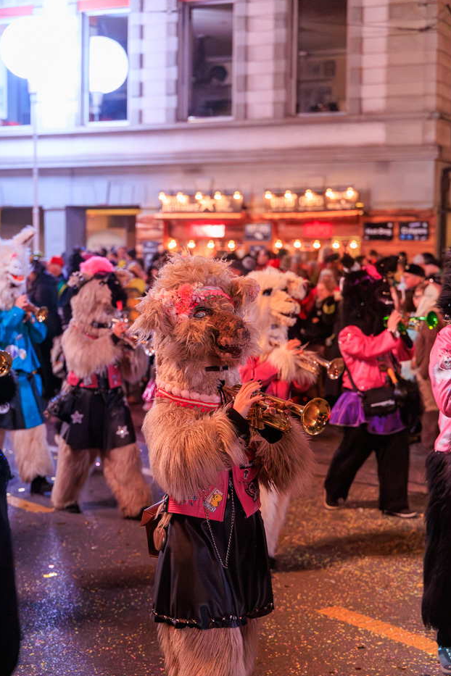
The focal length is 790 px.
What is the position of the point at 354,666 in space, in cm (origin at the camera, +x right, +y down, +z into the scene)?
(66, 168, 401)

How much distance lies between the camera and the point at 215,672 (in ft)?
9.87

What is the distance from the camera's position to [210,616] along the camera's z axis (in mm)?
3027

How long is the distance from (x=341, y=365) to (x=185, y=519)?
6.20 ft

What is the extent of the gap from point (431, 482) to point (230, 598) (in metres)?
1.32

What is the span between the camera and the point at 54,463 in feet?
27.0

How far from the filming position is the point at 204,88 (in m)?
19.5

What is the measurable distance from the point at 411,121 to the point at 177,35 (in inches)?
237

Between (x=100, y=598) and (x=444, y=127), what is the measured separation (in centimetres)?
1515

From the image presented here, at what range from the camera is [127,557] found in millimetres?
5585

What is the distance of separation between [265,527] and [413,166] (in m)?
13.8

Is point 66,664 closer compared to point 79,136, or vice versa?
point 66,664

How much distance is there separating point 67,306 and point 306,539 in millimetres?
2971

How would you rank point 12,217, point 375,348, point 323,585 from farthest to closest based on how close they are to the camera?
point 12,217 → point 375,348 → point 323,585

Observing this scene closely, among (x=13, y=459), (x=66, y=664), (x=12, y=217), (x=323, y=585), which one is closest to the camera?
(x=66, y=664)

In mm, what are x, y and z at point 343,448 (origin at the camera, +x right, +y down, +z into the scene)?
(991, 933, 6626)

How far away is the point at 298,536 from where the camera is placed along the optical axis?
605cm

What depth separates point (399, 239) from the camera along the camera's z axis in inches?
681

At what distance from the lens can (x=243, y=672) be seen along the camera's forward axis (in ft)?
10.2

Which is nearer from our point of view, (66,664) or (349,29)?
(66,664)

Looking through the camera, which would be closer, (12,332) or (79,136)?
(12,332)

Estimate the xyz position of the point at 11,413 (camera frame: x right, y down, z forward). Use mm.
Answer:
(-1876, 660, 6880)

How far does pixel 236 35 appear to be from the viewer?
1835 centimetres
